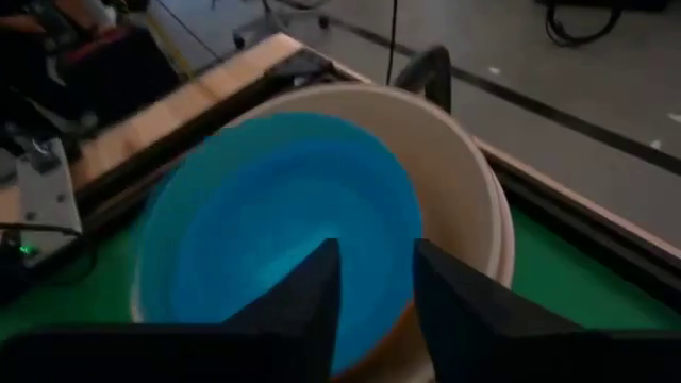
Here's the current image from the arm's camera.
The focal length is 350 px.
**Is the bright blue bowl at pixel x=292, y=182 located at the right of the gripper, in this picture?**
no

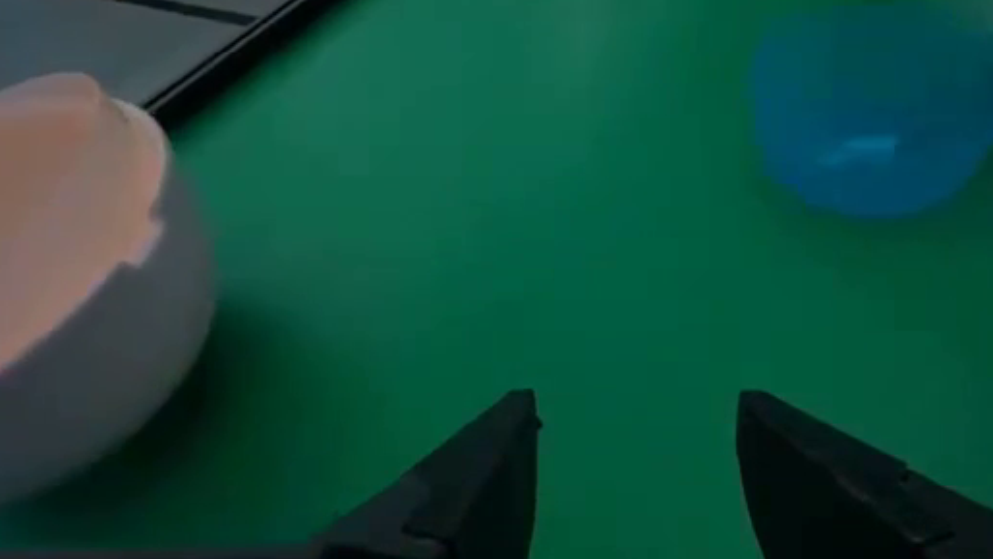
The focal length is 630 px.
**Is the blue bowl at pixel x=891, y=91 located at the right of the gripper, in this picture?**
yes

